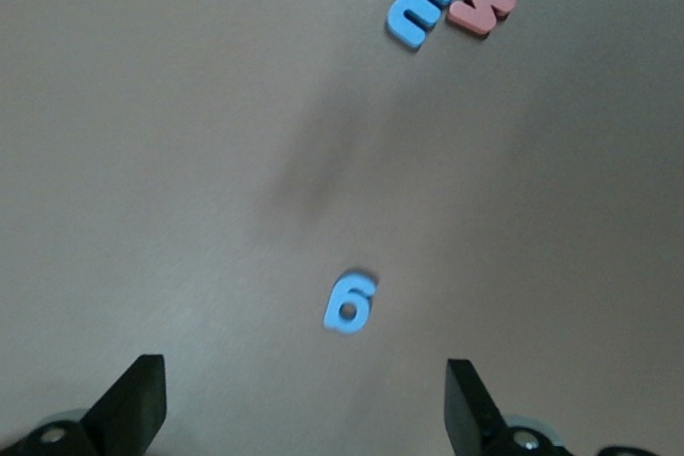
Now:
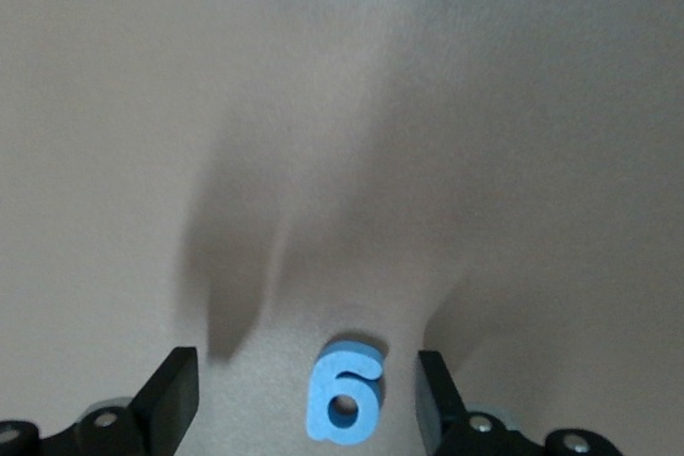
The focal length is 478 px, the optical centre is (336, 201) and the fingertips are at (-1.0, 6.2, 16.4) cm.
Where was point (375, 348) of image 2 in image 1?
[372, 279]
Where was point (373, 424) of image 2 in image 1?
[364, 321]
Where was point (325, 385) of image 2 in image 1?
[340, 296]
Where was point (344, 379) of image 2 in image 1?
[352, 293]
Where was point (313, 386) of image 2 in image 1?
[332, 296]
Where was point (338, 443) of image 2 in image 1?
[341, 331]
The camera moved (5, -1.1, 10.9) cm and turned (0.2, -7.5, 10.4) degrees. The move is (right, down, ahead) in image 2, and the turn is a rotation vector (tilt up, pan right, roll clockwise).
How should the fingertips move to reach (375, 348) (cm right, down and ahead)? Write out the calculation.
In image 1: (372, 279)
Lens distortion: small
With the camera's turn undone = (372, 279) rotated by (-0.2, 7.5, -10.4) degrees = (450, 269)
Parallax in y = 269 - 348 = -79 px
Pixels from centre = 269 - 201 = 68 px
Depth = (focal length × move down - pixels from centre × move ahead) / parallax = (478 × (-1.1) - 68 × 10.9) / (-79) = (-525.8 - 741.2) / (-79) = -1267 / (-79) = 16.0 cm
Right of the camera = (x - centre x) × depth / focal length = (375 - 336) × 16.0 / 478 = 1.3 cm
Down from the camera = (y - centre y) × depth / focal length = (348 - 201) × 16.0 / 478 = 4.9 cm
Offset = (right, down, depth) - fingertips = (1.3, 4.9, 16.0) - (-1.0, 6.2, 16.4) = (2.3, -1.3, -0.4) cm
Between the fingers? maybe
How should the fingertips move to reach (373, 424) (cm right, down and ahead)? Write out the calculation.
In image 1: (364, 321)
Lens distortion: small
With the camera's turn undone = (364, 321) rotated by (-0.2, 7.5, -10.4) degrees = (449, 312)
Parallax in y = 312 - 424 = -112 px
Pixels from centre = 312 - 201 = 111 px
Depth = (focal length × move down - pixels from centre × move ahead) / parallax = (478 × (-1.1) - 111 × 10.9) / (-112) = (-525.8 - 1209.9) / (-112) = -1735.7 / (-112) = 15.5 cm
Right of the camera = (x - centre x) × depth / focal length = (373 - 336) × 15.5 / 478 = 1.2 cm
Down from the camera = (y - centre y) × depth / focal length = (424 - 201) × 15.5 / 478 = 7.2 cm
Offset = (right, down, depth) - fingertips = (1.2, 7.2, 15.5) - (-1.0, 6.2, 16.4) = (2.2, 1.0, -0.9) cm
Between the fingers? maybe
